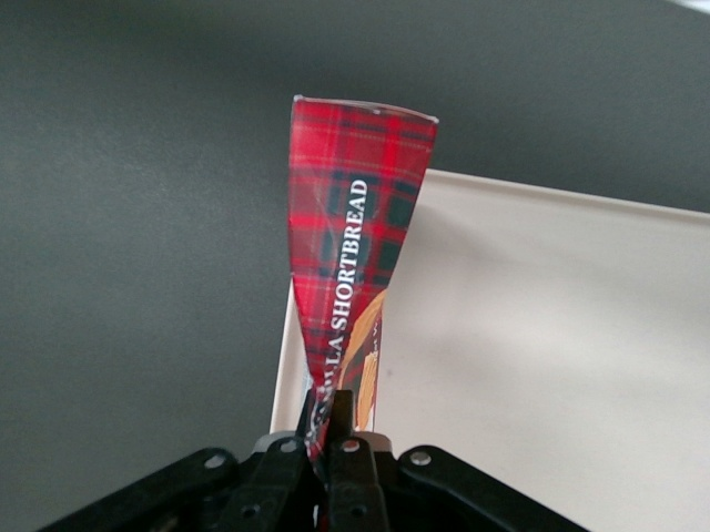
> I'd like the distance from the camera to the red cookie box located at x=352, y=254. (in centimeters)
It's 12.2 centimeters away.
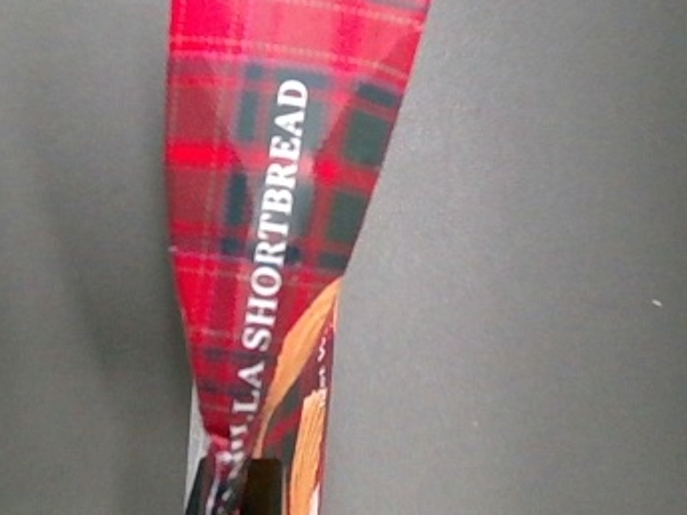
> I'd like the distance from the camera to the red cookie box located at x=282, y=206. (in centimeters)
It's 12.7 centimeters away.
